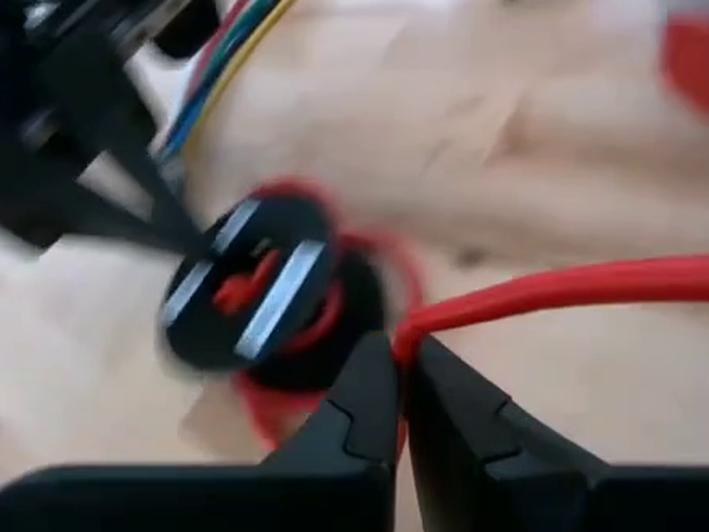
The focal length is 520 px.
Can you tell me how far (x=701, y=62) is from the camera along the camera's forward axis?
14.5cm

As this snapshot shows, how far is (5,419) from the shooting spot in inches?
9.59

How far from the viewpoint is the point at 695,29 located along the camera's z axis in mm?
140

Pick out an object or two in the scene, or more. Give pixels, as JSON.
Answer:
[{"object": "red cord", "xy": [431, 320]}]

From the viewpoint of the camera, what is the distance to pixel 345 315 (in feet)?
0.573

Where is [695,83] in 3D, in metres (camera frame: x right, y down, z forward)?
(0.101, -0.054, 0.153)

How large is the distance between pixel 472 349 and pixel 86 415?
16.5 cm

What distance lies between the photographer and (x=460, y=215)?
183 mm

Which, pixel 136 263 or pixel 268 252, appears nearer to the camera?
pixel 268 252

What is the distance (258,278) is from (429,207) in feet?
0.228

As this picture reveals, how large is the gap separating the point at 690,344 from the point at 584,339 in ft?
0.080

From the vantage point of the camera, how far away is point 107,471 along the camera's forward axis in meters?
0.035

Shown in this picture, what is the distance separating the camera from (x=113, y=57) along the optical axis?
16.1 cm

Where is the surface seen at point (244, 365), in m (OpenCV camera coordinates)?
(-0.030, 0.027, 0.144)

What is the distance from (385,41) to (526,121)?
0.343 feet

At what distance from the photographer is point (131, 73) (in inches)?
6.52

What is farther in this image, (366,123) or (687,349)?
(366,123)

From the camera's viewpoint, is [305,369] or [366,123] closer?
[305,369]
